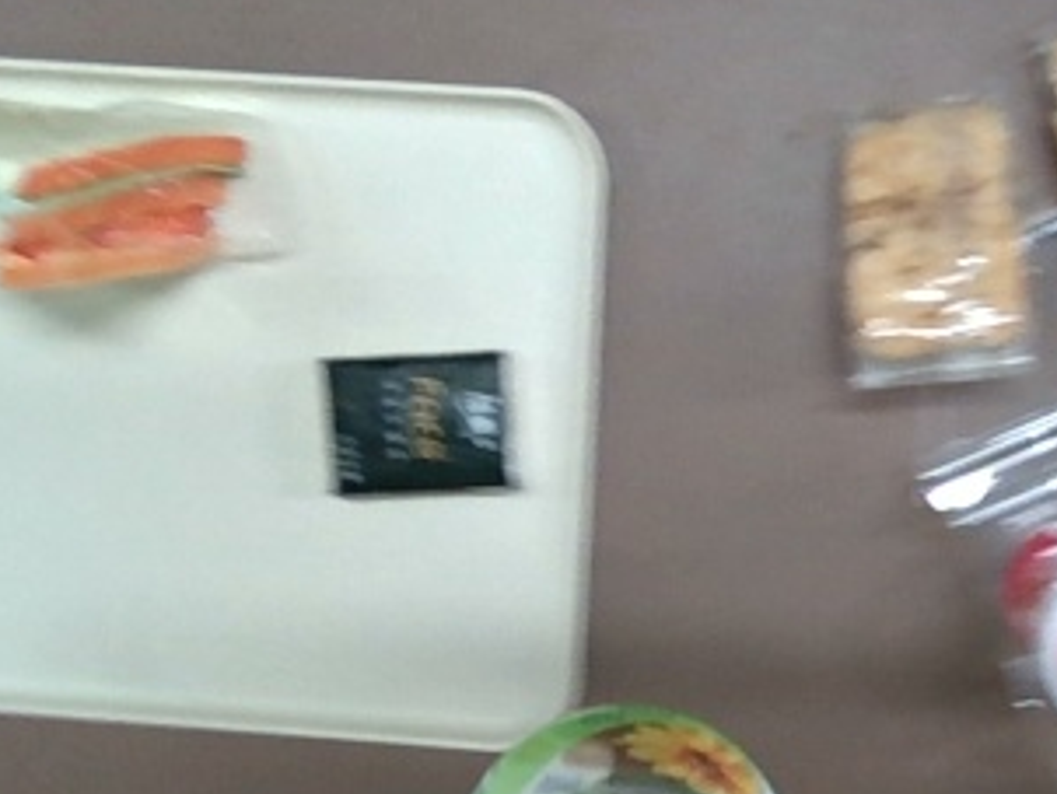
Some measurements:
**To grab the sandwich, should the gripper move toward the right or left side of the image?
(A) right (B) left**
(B)

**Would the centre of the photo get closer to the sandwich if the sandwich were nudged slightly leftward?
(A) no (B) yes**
(A)

